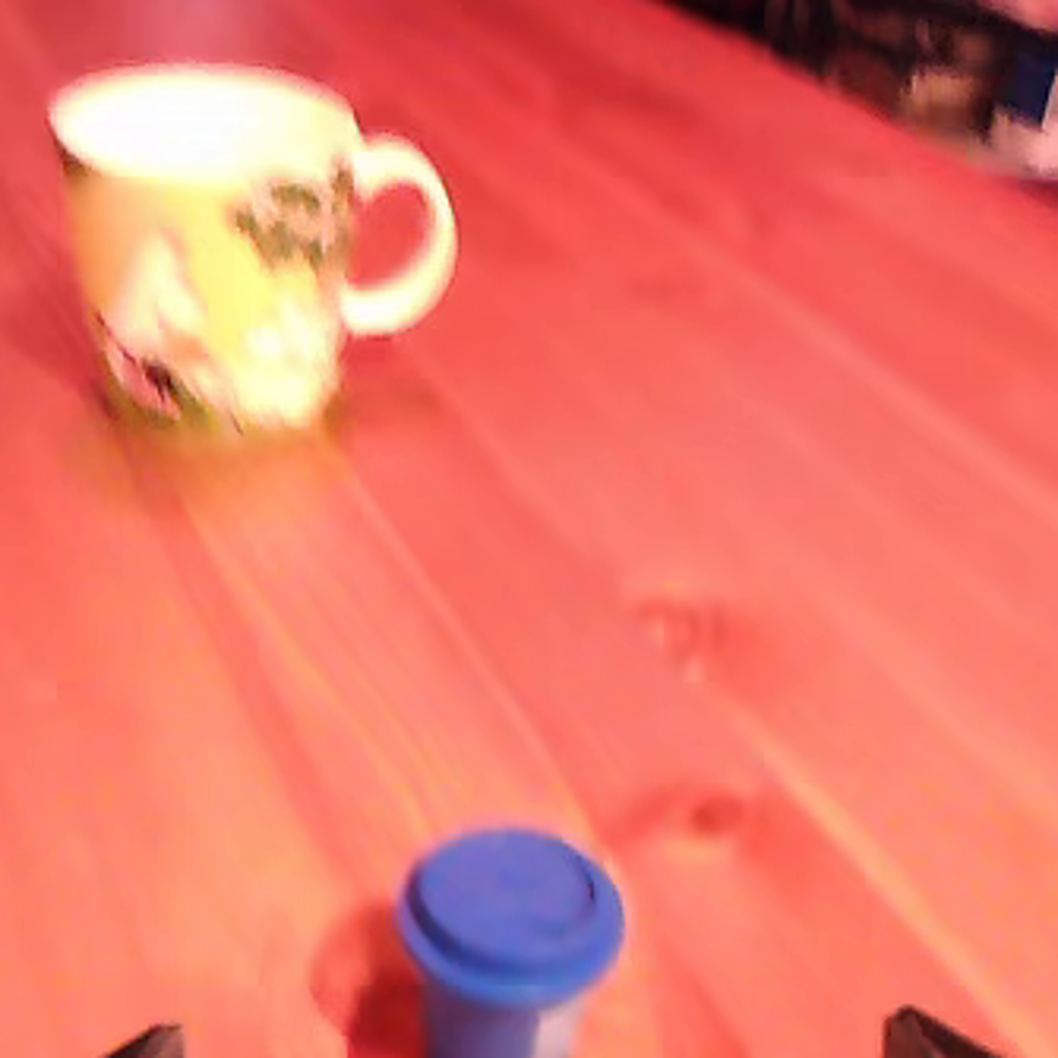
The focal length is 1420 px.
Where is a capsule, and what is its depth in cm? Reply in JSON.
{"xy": [510, 961], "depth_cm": 21.3}
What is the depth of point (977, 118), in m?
2.455
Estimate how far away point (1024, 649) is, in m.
0.358
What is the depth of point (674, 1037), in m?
0.256
